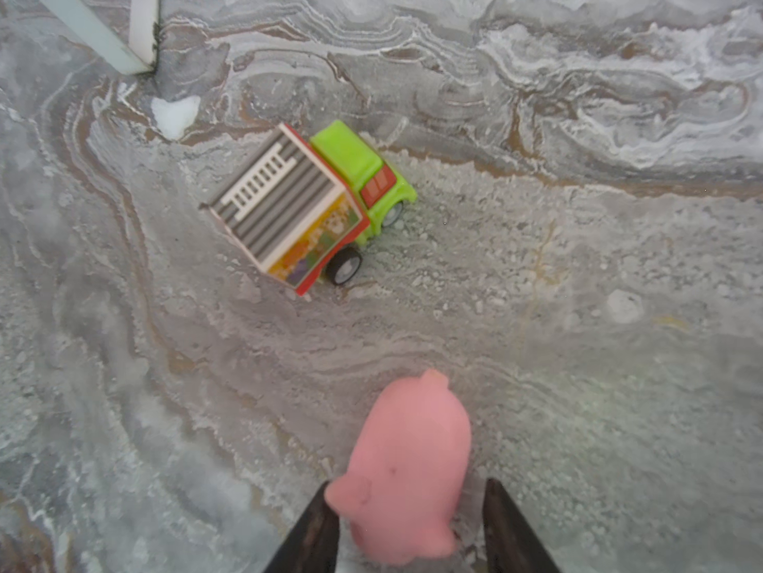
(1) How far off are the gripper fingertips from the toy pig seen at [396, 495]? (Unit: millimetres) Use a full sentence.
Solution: Distance from the claw tips to the toy pig seen at [396, 495] is estimated at 15 millimetres.
